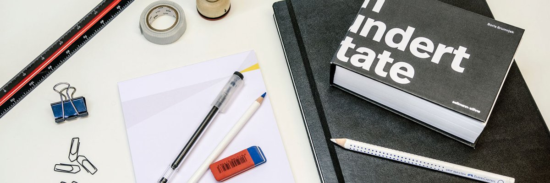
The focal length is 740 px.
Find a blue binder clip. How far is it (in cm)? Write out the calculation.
Position in the image: (68, 105)
Edges: (58, 83), (74, 117)
Span in the image = sqrt((74 - 58)^2 + (117 - 83)^2) = 38 px
True span ≈ 3.8 cm
Depth = focal length * true span / span in the image = 740 * 3.8 / 38 = 74.0 cm
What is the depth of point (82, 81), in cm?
75.4
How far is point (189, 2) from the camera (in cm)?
79.8
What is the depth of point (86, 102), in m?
0.743
